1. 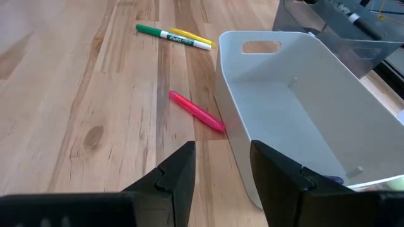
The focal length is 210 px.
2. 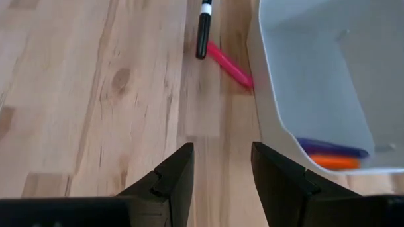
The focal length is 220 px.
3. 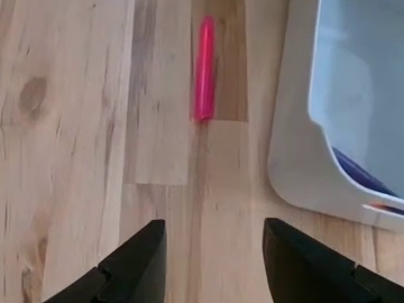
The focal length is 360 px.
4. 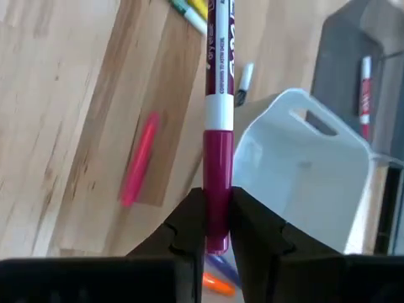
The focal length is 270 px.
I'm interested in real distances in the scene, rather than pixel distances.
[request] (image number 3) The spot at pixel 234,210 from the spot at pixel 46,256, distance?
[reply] It comes to 0.124 meters.
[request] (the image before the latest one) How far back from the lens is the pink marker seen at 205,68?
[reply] The camera is 0.272 meters from the pink marker seen at 205,68.
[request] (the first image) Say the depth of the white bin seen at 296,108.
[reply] The depth is 0.291 meters.
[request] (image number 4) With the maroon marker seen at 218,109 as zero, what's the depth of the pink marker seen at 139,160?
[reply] My estimate is 0.149 meters.
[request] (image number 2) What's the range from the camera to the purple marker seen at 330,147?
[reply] It's roughly 0.217 meters from the lens.
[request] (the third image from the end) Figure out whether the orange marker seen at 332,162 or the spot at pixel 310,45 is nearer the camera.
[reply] the orange marker seen at 332,162
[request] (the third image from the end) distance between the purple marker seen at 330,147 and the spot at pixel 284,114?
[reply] Straight line: 0.055 meters.
